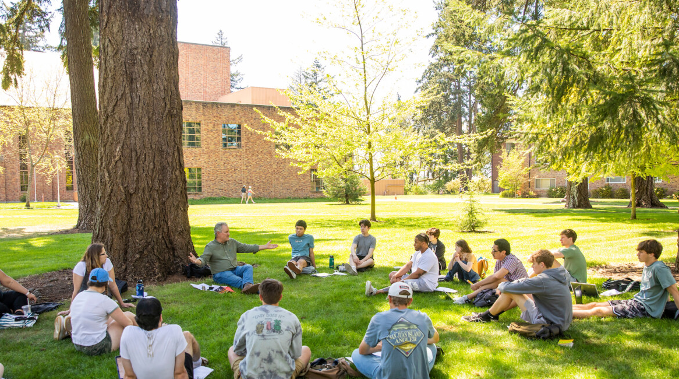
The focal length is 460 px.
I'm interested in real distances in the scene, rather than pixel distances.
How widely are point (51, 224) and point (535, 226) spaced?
1915cm

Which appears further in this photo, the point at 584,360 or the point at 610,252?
the point at 610,252

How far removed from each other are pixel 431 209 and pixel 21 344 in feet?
79.2

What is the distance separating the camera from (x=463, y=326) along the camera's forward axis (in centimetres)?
590

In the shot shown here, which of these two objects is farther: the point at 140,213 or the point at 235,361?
the point at 140,213

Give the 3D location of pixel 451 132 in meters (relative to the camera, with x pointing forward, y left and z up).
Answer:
(62.68, -15.03, 7.74)

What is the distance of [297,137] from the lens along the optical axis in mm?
18861

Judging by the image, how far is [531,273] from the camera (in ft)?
22.5

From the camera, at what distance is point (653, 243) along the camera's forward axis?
19.4ft

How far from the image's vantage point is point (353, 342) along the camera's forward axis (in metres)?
5.20

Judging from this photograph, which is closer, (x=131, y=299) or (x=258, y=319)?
(x=258, y=319)

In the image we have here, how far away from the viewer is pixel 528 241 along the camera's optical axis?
13.3 m

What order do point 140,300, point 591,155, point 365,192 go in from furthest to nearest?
point 365,192 → point 591,155 → point 140,300

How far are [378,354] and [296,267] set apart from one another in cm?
443

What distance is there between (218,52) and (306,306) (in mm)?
51688

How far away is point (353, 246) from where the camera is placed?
30.8 ft

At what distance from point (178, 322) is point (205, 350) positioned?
1.20m

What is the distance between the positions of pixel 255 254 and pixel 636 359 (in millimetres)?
8393

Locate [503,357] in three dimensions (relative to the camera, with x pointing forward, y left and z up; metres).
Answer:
(4.87, -1.70, -1.74)

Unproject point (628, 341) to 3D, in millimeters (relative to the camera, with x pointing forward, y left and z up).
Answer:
(5328, -3223, -1700)

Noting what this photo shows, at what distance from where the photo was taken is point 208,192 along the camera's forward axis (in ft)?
137

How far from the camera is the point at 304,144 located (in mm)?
18832

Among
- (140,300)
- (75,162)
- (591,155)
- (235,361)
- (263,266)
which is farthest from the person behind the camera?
(75,162)
